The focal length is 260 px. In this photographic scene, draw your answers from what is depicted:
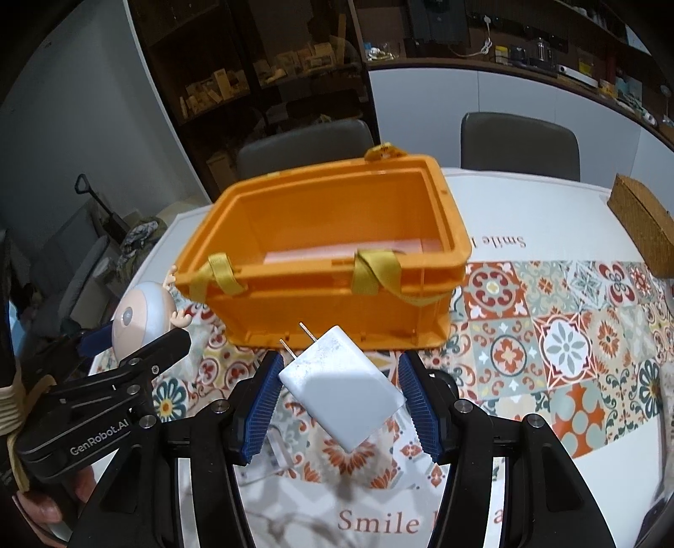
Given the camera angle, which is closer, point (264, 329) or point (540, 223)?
point (264, 329)

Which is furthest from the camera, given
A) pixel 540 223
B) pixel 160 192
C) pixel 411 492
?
pixel 160 192

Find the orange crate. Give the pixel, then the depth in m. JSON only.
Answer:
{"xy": [337, 307], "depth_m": 0.245}

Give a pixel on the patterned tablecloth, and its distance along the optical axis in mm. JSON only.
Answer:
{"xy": [560, 345], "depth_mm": 236}

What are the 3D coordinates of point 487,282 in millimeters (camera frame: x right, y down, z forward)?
(203, -11, 319)

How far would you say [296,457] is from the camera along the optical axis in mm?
234

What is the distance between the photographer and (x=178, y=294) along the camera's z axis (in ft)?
1.450

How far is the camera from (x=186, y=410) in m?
0.287

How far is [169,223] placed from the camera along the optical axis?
1257mm

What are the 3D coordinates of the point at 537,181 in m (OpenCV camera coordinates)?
(0.471, -0.263, 0.450)

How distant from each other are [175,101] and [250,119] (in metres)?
0.576

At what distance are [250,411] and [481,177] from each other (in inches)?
23.98

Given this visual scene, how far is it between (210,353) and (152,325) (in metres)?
0.239

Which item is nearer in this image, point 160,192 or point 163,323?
point 163,323

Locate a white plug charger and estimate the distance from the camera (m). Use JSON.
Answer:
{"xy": [341, 388], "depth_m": 0.101}

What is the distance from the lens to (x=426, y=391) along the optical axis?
0.084m

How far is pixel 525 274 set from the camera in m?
0.311

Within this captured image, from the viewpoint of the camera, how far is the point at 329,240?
39.5 cm

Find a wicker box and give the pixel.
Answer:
[644, 223]

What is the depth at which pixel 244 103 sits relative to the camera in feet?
3.936

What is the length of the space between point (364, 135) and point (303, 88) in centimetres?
95.4
